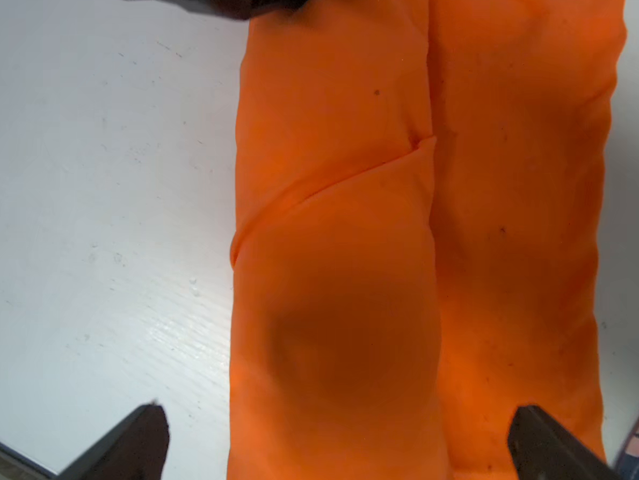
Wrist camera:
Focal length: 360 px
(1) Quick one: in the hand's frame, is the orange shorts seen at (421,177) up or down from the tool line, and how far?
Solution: up: 3.4 centimeters
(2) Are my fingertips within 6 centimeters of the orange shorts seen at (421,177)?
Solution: no
